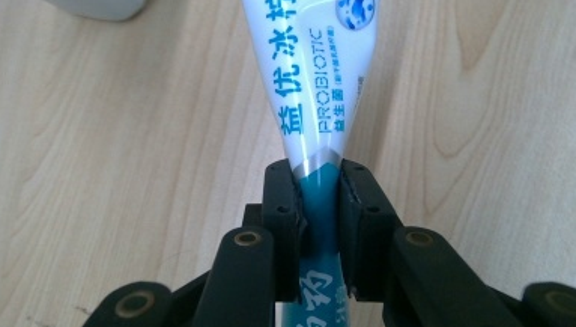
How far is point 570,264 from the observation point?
0.471ft

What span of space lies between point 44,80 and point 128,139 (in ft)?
0.235

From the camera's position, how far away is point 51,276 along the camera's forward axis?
0.197 m

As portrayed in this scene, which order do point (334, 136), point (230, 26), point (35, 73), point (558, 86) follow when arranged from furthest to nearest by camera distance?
point (35, 73) > point (230, 26) > point (558, 86) > point (334, 136)

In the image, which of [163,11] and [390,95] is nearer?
[390,95]

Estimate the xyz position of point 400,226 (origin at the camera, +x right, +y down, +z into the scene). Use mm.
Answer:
(27, 15, 78)

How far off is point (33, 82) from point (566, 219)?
298 mm

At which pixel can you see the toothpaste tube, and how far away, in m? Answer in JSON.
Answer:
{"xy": [316, 79], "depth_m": 0.085}

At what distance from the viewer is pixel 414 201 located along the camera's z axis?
0.514 ft

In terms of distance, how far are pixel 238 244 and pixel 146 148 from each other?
0.138 m

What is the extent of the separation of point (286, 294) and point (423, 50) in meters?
0.132

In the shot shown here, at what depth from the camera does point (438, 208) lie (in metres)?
0.155

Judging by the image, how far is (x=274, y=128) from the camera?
0.562ft

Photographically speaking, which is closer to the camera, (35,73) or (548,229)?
(548,229)

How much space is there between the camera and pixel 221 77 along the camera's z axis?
0.177 m

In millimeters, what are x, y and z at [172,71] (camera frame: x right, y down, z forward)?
(-65, -52, 183)

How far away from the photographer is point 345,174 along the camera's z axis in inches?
3.74

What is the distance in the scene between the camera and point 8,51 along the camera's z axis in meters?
0.206
